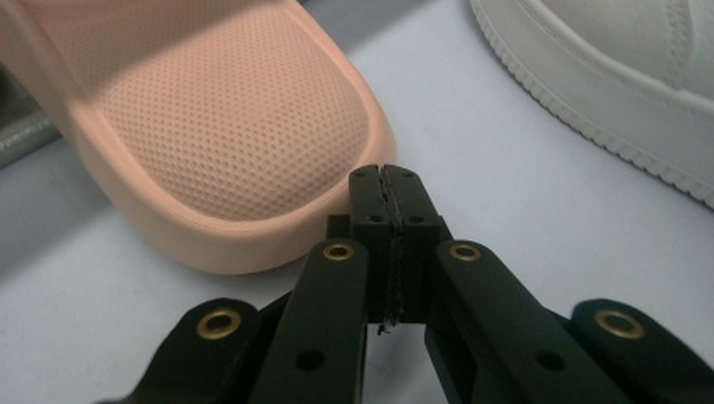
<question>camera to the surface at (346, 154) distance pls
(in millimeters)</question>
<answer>107 millimeters</answer>
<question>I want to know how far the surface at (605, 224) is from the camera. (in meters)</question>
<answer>0.128 meters</answer>
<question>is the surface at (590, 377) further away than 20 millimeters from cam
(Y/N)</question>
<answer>Y</answer>
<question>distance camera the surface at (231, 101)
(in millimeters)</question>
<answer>113 millimeters</answer>
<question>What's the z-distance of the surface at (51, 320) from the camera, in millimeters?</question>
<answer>107 millimeters</answer>
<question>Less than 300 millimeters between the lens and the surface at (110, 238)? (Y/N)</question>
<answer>Y</answer>
